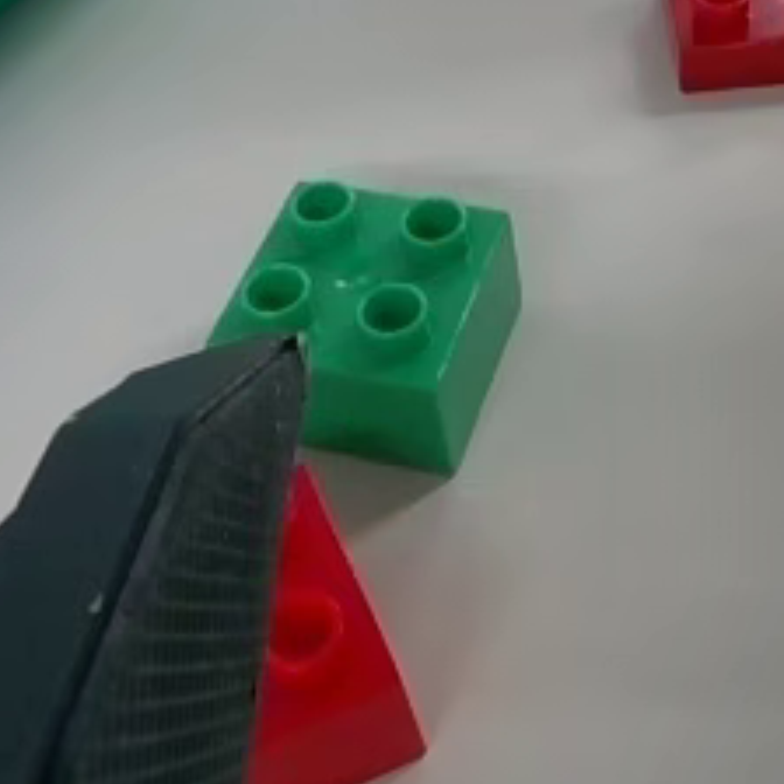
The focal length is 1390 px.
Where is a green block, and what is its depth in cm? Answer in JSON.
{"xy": [404, 295], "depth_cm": 18.0}
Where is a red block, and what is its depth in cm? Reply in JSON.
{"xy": [761, 1], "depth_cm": 23.3}
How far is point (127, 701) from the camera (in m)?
0.066
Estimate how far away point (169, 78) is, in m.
0.245
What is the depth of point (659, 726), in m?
0.153
